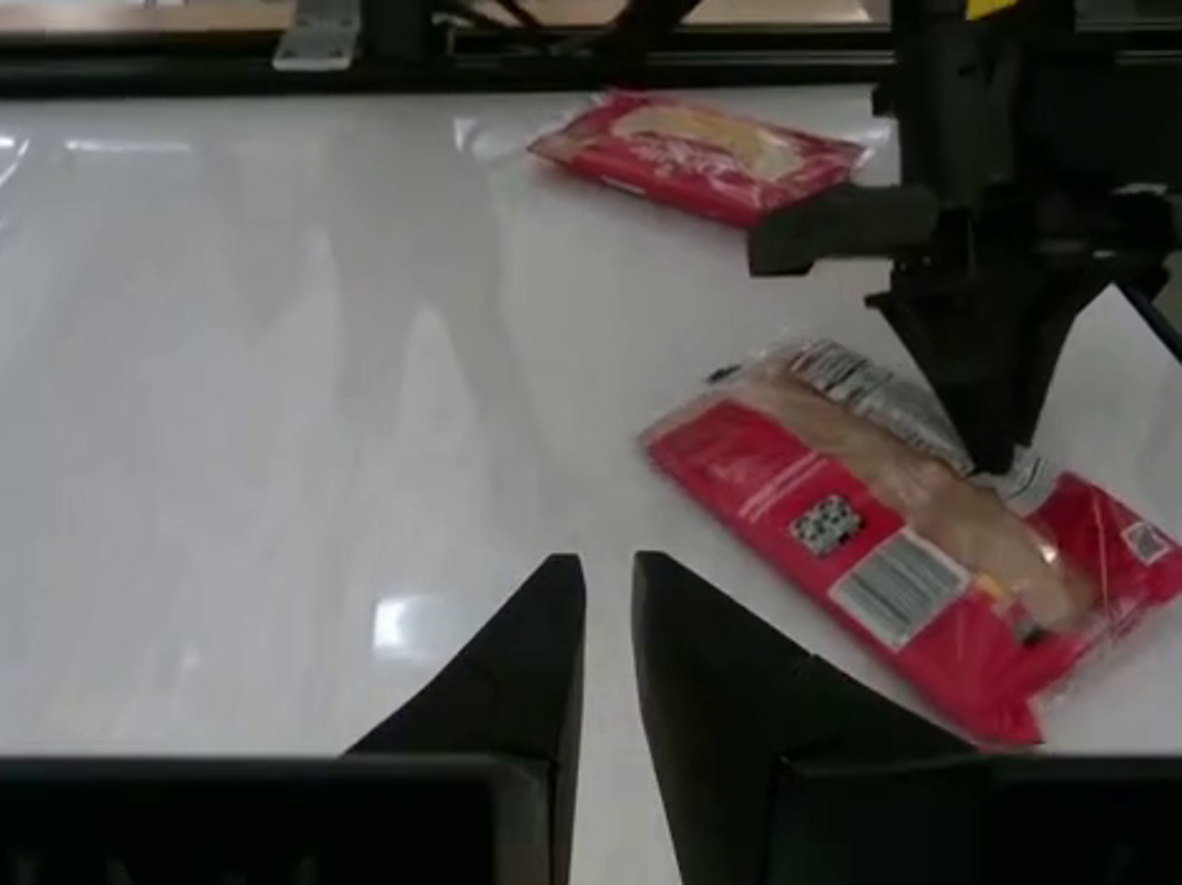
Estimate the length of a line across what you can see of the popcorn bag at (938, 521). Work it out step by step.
Actual size ≈ 15.4 cm
Endpoints: (755, 362), (1090, 652)
Apparent size = sqrt((1090 - 755)^2 + (652 - 362)^2) = 443 px
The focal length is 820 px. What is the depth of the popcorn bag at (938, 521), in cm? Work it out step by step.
Distance from the camera = focal length * actual size / apparent size = 820 * 15.4 / 443 = 28.5 cm
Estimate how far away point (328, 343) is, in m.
0.365
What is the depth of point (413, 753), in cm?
5.9
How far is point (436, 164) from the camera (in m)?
0.472
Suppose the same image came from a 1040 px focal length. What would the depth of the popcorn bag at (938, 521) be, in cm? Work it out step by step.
Distance from the camera = focal length * actual size / apparent size = 1040 * 15.4 / 443 = 36.2 cm
